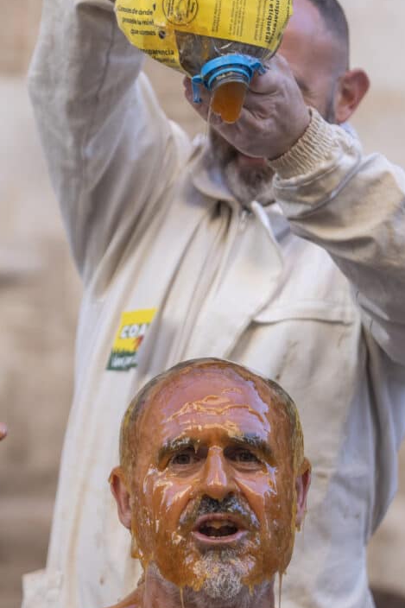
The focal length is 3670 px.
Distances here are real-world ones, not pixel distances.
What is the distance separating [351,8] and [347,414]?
6657 mm

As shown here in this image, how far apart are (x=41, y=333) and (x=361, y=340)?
21.5ft

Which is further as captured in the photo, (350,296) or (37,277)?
(37,277)

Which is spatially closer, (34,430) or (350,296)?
(350,296)

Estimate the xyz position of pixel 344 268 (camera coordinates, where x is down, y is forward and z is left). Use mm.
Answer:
(-57, 5811, -224)

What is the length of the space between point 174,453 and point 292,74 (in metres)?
1.03

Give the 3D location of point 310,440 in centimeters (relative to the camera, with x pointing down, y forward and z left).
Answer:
(23, 620, -18)

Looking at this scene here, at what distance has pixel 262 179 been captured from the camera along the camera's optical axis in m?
6.59

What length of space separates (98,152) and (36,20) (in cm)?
629

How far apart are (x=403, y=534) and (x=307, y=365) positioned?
643 centimetres

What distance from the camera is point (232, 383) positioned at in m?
5.03

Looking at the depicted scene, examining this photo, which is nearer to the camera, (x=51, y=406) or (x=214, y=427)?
(x=214, y=427)

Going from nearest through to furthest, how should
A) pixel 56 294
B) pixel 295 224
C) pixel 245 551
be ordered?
pixel 245 551 < pixel 295 224 < pixel 56 294

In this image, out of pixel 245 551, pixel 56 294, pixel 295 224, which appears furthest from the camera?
pixel 56 294

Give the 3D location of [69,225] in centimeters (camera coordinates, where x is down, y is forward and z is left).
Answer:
(-15, 684, 25)

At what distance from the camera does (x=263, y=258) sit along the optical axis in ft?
21.3

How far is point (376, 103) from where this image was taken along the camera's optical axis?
500 inches

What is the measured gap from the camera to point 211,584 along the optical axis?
4.71 meters

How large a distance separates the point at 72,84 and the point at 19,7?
6443 millimetres

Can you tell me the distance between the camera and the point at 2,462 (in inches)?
505

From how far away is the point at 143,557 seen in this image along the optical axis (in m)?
4.94

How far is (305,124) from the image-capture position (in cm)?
554

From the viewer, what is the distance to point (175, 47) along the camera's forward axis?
17.0 ft
